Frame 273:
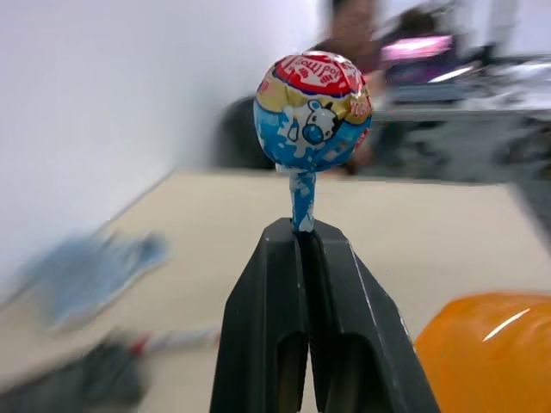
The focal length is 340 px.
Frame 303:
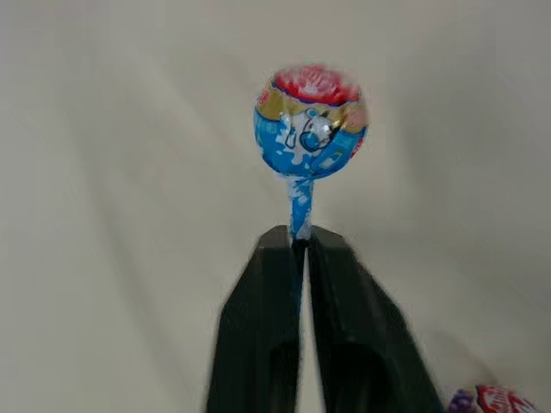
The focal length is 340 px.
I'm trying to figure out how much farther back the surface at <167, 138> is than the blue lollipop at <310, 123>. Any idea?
85 mm

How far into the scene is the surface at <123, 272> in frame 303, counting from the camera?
175 mm

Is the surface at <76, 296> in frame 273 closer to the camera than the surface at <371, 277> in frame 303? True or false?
False

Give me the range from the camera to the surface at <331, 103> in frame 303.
81 mm

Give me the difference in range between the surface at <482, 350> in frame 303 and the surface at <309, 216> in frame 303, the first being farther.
29 mm

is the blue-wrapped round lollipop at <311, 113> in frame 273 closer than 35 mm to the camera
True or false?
False

